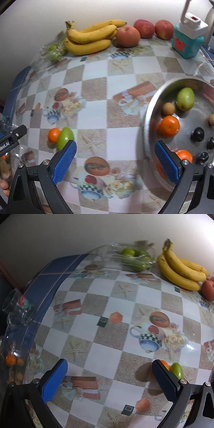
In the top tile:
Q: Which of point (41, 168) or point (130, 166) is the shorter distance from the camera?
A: point (41, 168)
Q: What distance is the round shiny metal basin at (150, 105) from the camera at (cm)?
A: roughly 15.3cm
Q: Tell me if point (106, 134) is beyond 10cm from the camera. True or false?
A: true
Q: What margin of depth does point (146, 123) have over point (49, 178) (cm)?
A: roughly 9.6cm
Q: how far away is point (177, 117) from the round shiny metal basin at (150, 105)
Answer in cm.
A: roughly 6.9cm
